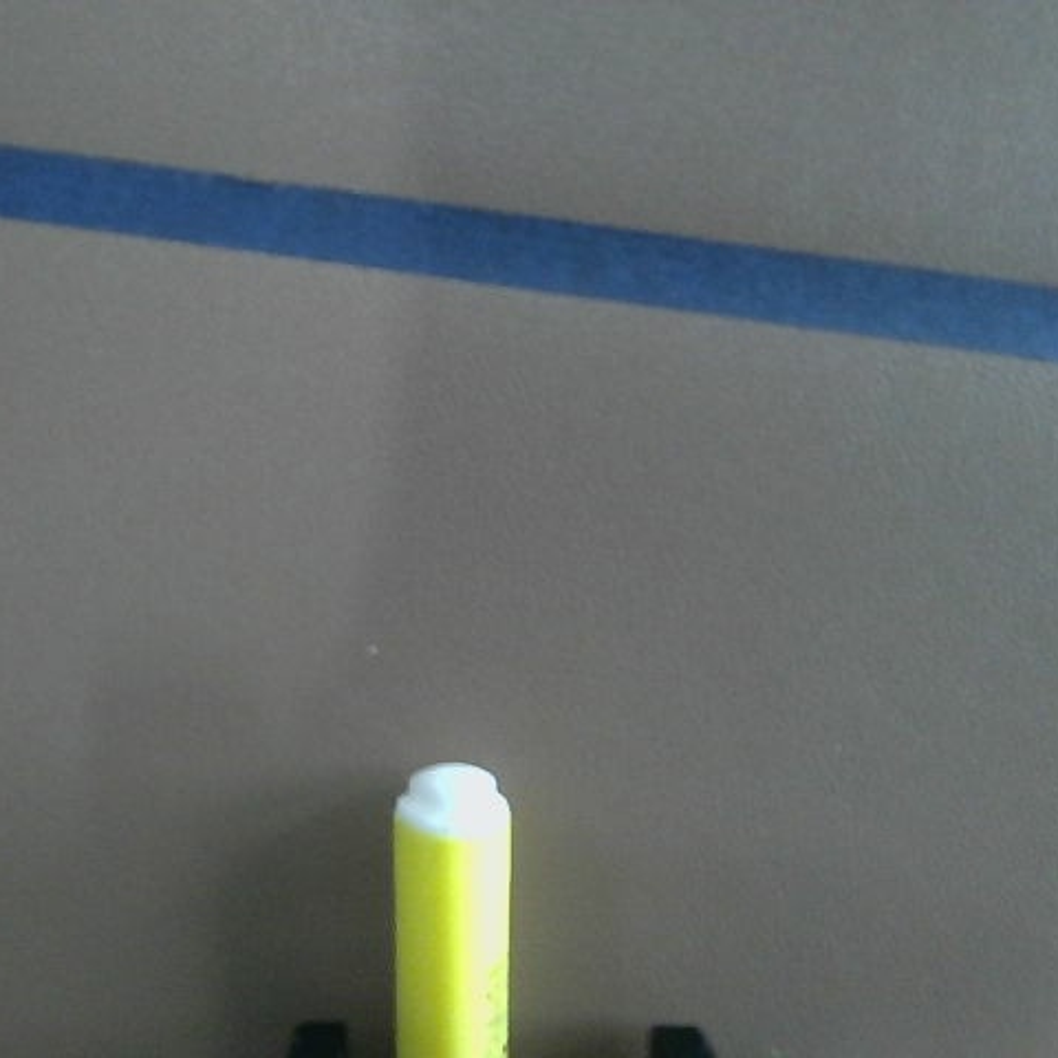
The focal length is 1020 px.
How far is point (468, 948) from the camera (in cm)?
14.0
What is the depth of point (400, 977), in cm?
14.5
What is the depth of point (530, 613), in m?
0.15
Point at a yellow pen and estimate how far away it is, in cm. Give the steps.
Location: (452, 810)
Opposite edges: (395, 910), (508, 910)
Size in pixels = 508 - 395 = 113 px
Actual size: about 1.6 cm
Depth = focal length * actual size / size in pixels = 1020 * 1.6 / 113 = 14.4 cm
